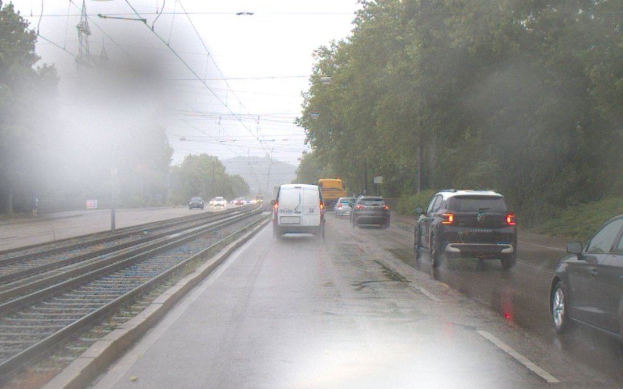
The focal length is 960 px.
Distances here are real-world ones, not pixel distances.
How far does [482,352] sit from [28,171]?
224ft

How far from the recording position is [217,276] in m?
16.8

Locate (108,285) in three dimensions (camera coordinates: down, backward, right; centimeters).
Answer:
(162, -1805, -379)

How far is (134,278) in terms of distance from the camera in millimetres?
19380

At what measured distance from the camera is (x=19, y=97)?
71631 mm

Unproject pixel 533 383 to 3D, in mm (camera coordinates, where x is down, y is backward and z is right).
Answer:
(1454, -7745, 1798)

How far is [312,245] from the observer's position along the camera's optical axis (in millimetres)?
31168

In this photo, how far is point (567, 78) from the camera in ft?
120

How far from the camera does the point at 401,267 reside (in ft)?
64.4

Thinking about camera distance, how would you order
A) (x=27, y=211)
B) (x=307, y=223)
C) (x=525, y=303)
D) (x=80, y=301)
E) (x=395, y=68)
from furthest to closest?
1. (x=27, y=211)
2. (x=395, y=68)
3. (x=307, y=223)
4. (x=525, y=303)
5. (x=80, y=301)

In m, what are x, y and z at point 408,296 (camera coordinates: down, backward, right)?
(1.42, -14.07, 1.42)

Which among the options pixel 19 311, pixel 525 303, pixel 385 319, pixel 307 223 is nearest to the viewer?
pixel 385 319

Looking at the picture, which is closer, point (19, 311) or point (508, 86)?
point (19, 311)

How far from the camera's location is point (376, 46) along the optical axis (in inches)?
2521

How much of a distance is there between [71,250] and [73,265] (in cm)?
519

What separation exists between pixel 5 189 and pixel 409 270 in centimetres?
6115

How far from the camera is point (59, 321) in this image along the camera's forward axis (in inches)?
511

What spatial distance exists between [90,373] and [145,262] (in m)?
16.7

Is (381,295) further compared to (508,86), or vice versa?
(508,86)

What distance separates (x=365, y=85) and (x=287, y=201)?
149 feet

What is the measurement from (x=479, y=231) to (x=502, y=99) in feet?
78.0

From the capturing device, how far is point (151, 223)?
5261 centimetres

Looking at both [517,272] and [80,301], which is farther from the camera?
[517,272]
